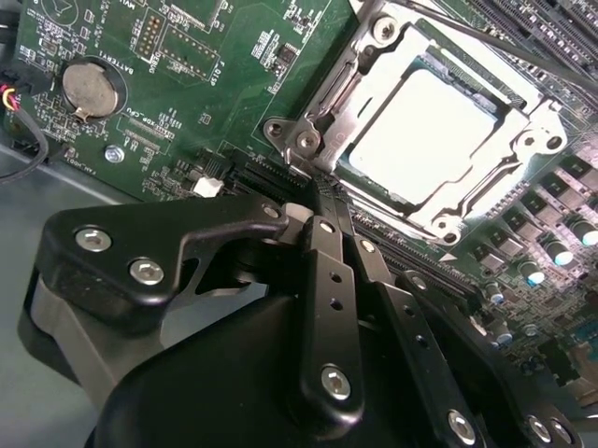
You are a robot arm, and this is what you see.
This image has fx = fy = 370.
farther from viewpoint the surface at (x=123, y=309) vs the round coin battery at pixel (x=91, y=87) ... The round coin battery at pixel (x=91, y=87)
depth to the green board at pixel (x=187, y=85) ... 139 millimetres
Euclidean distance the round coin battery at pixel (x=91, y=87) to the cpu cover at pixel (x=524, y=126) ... 160 millimetres
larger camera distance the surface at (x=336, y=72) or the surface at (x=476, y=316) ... The surface at (x=476, y=316)
